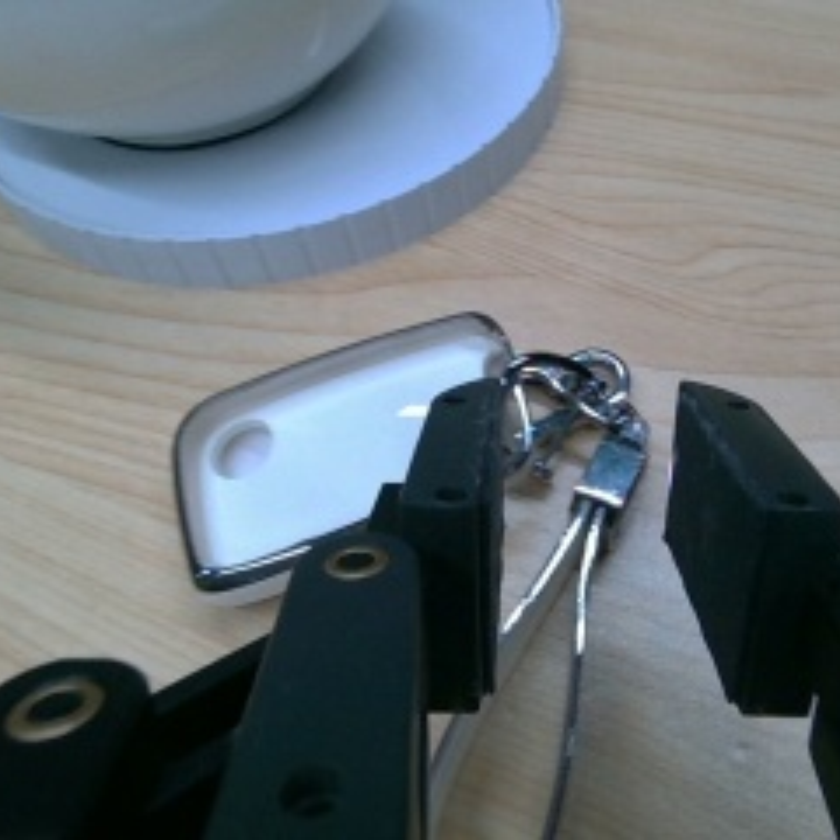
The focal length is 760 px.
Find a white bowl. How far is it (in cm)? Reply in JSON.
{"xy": [138, 71], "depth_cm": 14.7}
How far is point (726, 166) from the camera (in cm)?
20.1
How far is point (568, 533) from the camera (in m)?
0.143
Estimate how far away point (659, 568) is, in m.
0.143
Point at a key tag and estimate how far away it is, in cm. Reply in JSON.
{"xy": [295, 446], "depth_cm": 14.5}
